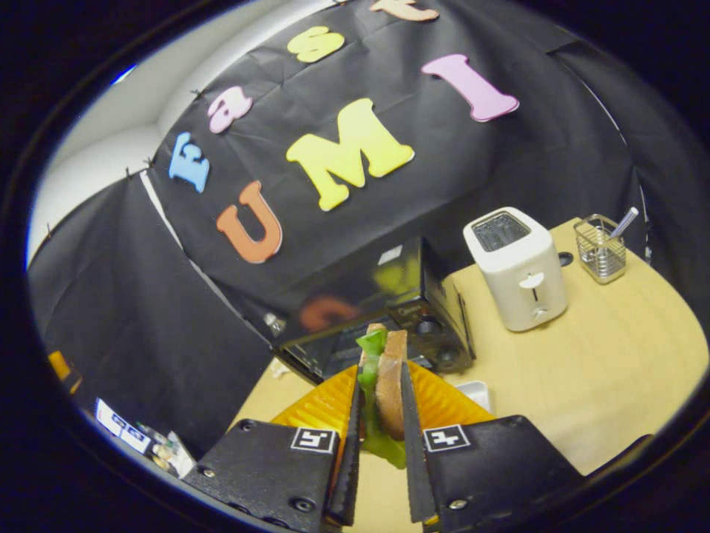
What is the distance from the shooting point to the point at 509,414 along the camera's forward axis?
0.205 metres

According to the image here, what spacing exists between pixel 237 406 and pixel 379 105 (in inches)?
58.49

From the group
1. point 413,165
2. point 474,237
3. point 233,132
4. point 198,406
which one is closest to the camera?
point 474,237

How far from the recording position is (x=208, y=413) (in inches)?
33.62

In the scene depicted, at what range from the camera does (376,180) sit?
2.168 feet

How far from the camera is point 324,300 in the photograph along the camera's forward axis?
473mm

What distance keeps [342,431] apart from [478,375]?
334 millimetres

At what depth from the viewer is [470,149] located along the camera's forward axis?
1.692 ft

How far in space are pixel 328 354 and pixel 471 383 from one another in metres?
0.310

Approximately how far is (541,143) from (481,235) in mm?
434

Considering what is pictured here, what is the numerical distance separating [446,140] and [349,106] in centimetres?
32.8

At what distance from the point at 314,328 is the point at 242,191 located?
0.735 meters

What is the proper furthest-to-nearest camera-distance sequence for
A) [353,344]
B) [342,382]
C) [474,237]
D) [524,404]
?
[353,344], [474,237], [524,404], [342,382]

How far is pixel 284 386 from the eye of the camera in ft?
1.970

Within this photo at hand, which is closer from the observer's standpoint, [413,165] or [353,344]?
[353,344]

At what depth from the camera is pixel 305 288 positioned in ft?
2.854

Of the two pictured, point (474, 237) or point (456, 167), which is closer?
point (474, 237)

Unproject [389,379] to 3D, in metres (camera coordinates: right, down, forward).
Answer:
(0.019, 0.073, 0.122)

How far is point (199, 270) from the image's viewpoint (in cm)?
95.3

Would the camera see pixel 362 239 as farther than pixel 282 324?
Yes

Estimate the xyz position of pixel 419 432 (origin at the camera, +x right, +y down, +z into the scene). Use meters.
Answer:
(0.022, 0.070, 0.065)

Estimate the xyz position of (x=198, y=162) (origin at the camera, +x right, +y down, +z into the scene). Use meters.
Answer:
(-0.718, -0.531, 0.802)

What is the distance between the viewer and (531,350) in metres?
0.276
